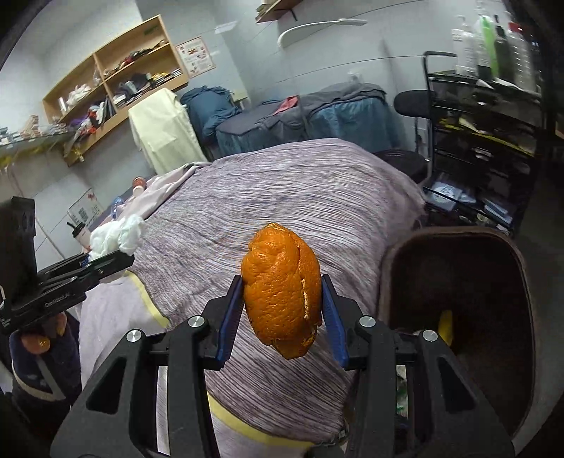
i need the depth for the orange peel at pixel (282, 289)
Use m. Roughly is fine. 0.10 m.
How much larger is the depth of the surface at (149, 237) than that of the surface at (206, 224)? Use m. Roughly is fine. 0.06 m.
How far away does the surface at (308, 165) sit from the point where this was shot? Use m. Roughly is fine. 0.36 m.
For this photo, is the surface at (147, 145) or the surface at (459, 312) closer to the camera? The surface at (459, 312).
Pick the nearer of the surface at (436, 276) and the surface at (253, 185). The surface at (436, 276).
For the log: distance between the orange peel at pixel (282, 289) and the surface at (436, 276)? Use m. Roughly is fine. 0.30 m.
